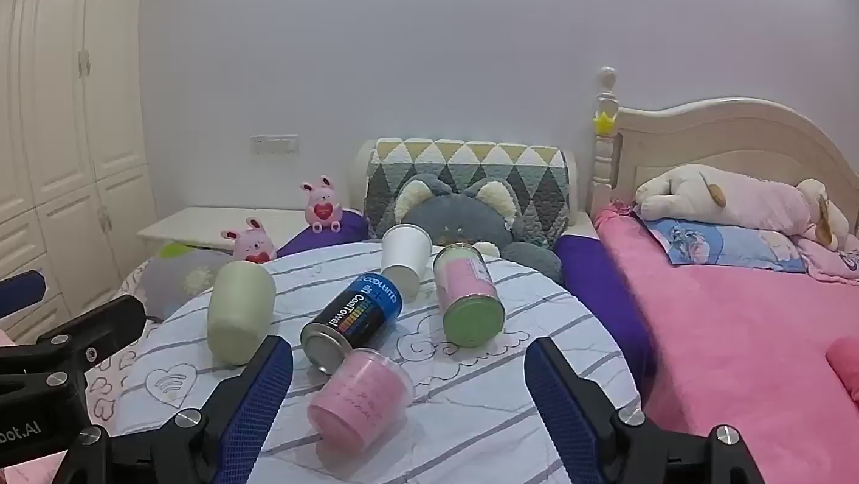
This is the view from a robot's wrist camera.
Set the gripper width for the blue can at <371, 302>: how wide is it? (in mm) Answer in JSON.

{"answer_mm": 54}

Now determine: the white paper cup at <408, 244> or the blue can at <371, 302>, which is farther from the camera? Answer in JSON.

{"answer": "white paper cup"}

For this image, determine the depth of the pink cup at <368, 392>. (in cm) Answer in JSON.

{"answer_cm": 26.3}

